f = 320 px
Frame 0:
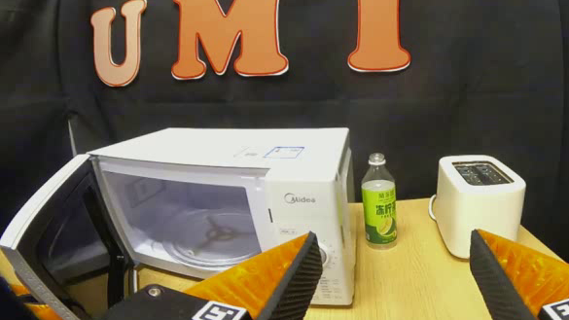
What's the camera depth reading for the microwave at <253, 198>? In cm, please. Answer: 40.3 centimetres or so.
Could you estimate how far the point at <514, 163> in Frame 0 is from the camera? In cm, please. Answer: 72.6 centimetres.
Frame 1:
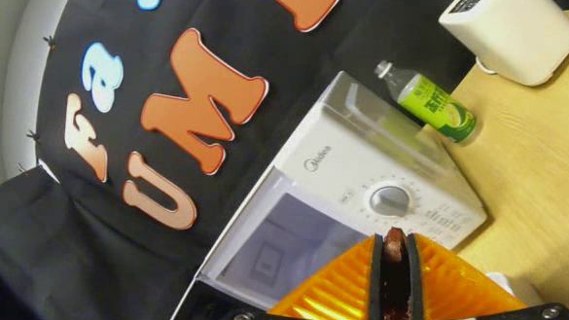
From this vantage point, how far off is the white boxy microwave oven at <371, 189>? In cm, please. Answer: I'd say 29.6 centimetres.
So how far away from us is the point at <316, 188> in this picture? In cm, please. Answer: I'd say 31.4 centimetres.
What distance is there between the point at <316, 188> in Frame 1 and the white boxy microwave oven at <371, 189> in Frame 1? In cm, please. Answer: Just about 5.5 centimetres.
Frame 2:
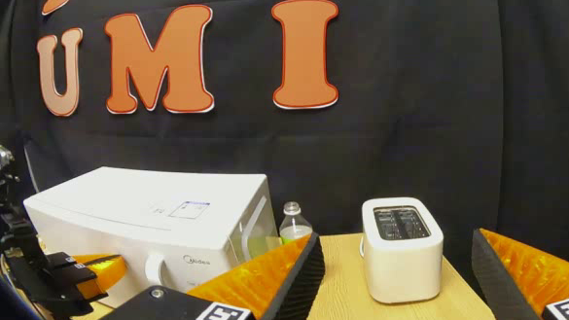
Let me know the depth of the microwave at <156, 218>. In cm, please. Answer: 42.9 centimetres, roughly.
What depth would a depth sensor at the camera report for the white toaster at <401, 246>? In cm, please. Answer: Roughly 44.0 centimetres.
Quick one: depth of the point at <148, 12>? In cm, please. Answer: Roughly 74.5 centimetres from the viewpoint.
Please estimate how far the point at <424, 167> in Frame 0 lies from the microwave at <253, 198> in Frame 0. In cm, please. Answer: Looks like 57.2 centimetres.
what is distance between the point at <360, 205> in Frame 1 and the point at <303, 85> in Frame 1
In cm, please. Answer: About 52.9 centimetres, straight-line.
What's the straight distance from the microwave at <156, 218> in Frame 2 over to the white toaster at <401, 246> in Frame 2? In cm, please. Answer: Somewhere around 36.4 centimetres.
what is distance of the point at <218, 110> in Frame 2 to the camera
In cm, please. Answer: Depth: 80.7 centimetres.
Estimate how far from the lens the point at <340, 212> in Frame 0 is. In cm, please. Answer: The camera is 38.0 centimetres from the point at <340, 212> in Frame 0.
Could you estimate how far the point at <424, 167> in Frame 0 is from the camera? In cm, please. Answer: The camera is 79.1 centimetres from the point at <424, 167> in Frame 0.
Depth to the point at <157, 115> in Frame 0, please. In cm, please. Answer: The depth is 93.9 centimetres.
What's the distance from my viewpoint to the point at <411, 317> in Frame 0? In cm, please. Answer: Roughly 35.9 centimetres from the viewpoint.
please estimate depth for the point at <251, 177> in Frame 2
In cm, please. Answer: About 61.8 centimetres from the camera.
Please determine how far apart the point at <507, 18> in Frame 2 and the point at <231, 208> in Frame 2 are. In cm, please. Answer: The distance is about 91.6 centimetres.
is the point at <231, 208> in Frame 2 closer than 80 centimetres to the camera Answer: Yes.
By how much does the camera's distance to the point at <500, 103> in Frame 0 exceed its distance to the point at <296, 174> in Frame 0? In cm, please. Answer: The point at <500, 103> in Frame 0 is farther by 33.0 centimetres.
